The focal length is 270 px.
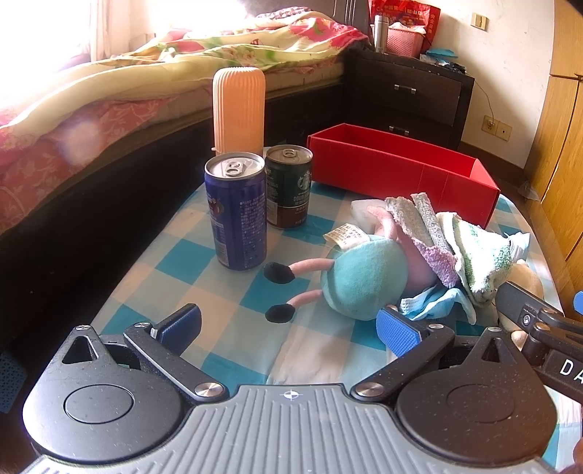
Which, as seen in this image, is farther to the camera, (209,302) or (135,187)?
(135,187)

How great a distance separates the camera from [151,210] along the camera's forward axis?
0.472 meters

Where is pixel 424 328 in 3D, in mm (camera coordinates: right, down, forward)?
(53, 33, 97)

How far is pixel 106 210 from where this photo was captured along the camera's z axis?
15.22 inches

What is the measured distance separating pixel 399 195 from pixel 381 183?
3.0 centimetres

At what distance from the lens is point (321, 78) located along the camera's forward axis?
84.3cm

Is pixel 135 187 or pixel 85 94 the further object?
pixel 135 187

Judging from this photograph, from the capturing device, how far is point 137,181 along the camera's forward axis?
1.405 ft

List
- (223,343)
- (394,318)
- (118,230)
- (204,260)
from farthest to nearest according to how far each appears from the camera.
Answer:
1. (118,230)
2. (204,260)
3. (223,343)
4. (394,318)

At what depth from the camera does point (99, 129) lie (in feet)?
1.007

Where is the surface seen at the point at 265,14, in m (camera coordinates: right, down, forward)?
(-0.145, -1.261, 1.068)

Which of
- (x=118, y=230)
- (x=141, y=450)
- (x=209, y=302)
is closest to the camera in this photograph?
(x=141, y=450)

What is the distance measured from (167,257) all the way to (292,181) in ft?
0.535

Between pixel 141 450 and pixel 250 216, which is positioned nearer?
pixel 141 450

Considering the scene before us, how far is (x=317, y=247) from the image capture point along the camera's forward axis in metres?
0.312

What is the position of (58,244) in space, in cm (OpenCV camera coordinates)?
(-36.5, -0.4, 31.0)

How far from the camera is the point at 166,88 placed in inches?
14.77

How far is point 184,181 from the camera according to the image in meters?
0.526

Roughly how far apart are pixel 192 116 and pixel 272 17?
108.3 centimetres

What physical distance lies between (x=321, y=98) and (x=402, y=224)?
0.862 metres

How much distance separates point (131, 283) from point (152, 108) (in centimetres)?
31.0

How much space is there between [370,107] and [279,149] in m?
0.915

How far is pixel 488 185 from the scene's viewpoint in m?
0.279
